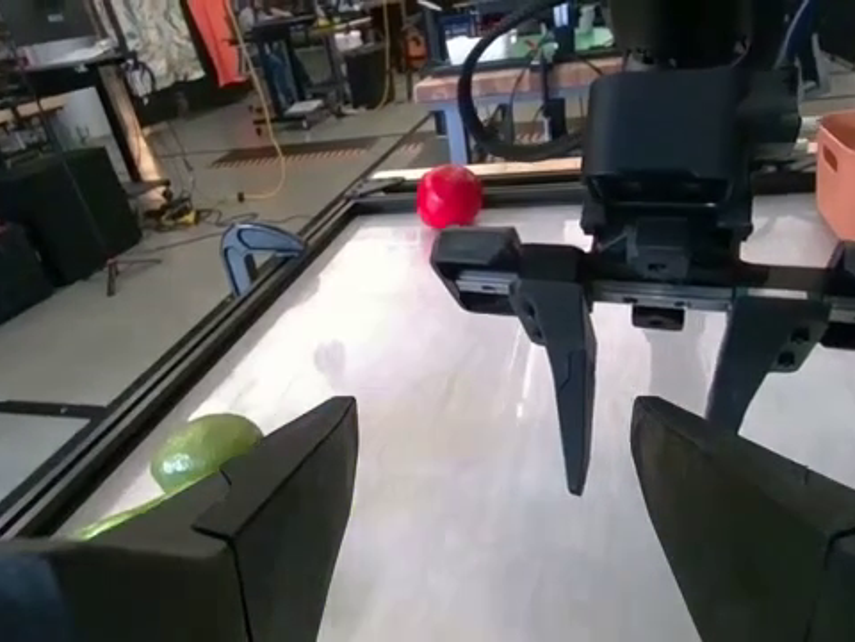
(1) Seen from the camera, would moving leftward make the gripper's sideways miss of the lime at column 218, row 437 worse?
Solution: no
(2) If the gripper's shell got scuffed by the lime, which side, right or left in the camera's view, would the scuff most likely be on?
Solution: left
